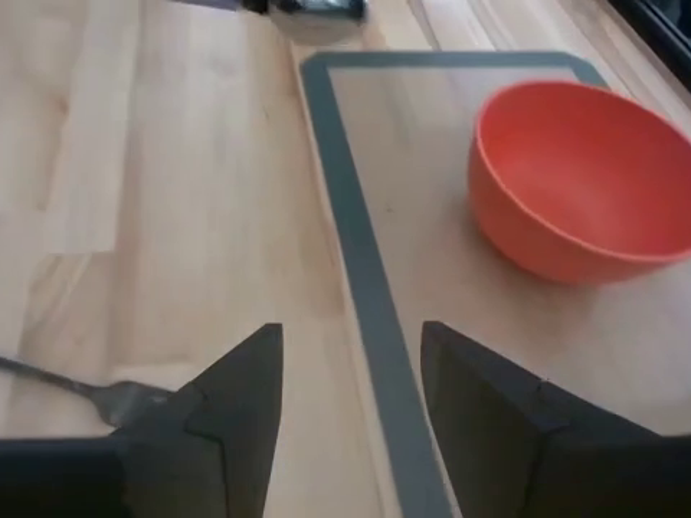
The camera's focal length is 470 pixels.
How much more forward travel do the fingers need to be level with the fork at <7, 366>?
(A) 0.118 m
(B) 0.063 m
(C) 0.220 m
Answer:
A
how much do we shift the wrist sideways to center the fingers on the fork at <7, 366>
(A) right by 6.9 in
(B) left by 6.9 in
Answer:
B
